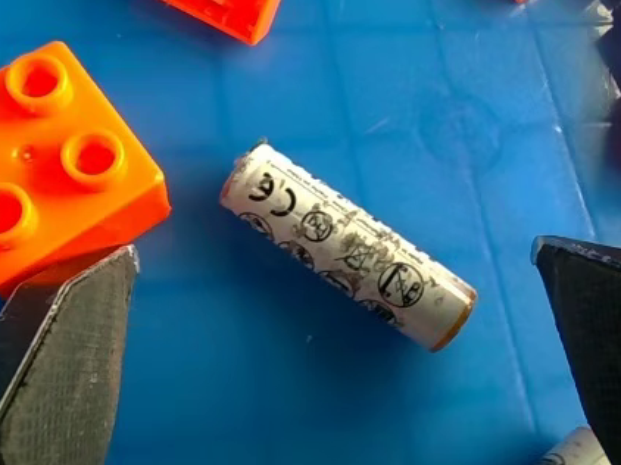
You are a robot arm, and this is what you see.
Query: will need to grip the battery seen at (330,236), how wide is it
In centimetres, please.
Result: Close to 1.4 centimetres.
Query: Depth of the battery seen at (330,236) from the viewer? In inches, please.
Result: It's about 4.1 inches away.
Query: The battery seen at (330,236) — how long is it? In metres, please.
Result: close to 0.049 metres
